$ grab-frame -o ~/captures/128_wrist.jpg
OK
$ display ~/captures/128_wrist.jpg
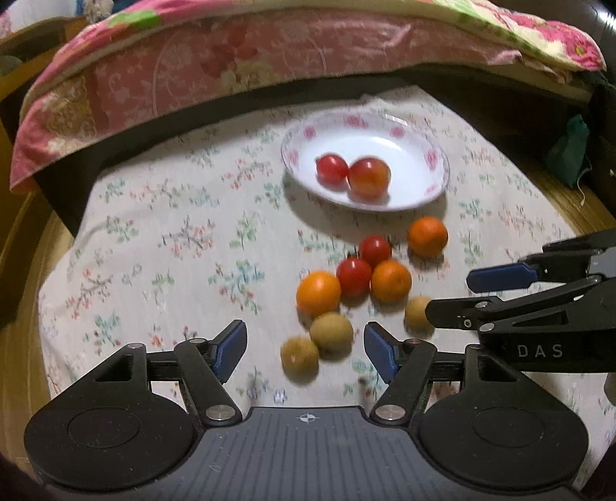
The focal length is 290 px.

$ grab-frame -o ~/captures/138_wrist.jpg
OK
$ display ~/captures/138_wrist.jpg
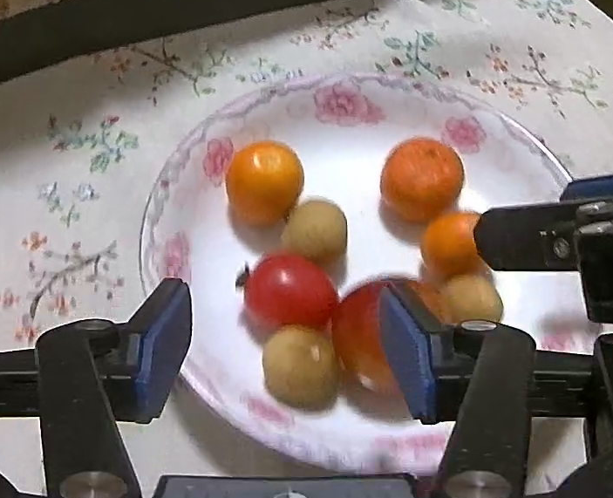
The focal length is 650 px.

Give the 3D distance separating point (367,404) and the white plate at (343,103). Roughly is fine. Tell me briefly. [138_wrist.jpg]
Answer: About 14 centimetres, straight-line.
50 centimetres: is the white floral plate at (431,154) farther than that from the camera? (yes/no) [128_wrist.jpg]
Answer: no
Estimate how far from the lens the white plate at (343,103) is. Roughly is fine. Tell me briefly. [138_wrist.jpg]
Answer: The depth is 29 centimetres.
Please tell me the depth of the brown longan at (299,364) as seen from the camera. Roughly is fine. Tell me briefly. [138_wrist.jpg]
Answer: That's 22 centimetres.
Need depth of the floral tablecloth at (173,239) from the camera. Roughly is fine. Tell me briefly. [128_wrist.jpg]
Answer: 26 centimetres from the camera.
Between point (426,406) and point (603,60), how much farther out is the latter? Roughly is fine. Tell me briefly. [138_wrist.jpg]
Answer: Point (603,60) sits 25 centimetres further back.
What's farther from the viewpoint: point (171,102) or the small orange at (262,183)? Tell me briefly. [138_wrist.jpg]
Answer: It would be point (171,102).
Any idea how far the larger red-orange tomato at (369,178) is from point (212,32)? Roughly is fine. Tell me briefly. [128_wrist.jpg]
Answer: My estimate is 29 centimetres.
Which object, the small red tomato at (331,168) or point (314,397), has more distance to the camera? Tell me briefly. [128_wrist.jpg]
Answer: The small red tomato at (331,168), I'd say.
